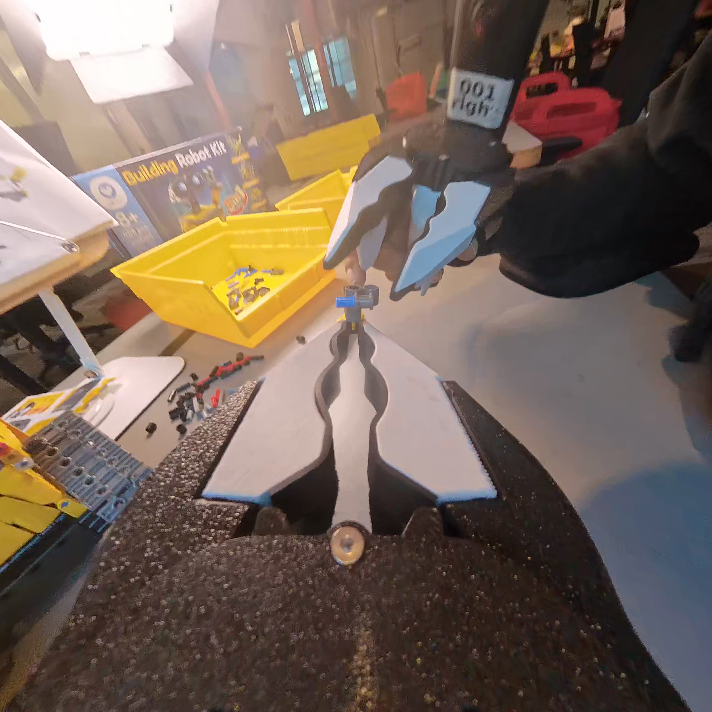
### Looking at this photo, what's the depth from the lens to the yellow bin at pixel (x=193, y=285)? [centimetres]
32.6 centimetres

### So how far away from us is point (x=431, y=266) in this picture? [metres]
0.157 metres

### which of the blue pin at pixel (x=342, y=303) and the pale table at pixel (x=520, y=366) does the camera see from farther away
The pale table

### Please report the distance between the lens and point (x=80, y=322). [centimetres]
216.6 centimetres

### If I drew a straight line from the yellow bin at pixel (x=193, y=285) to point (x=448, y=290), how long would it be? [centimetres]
29.8 centimetres

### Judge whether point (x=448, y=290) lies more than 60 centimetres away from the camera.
No

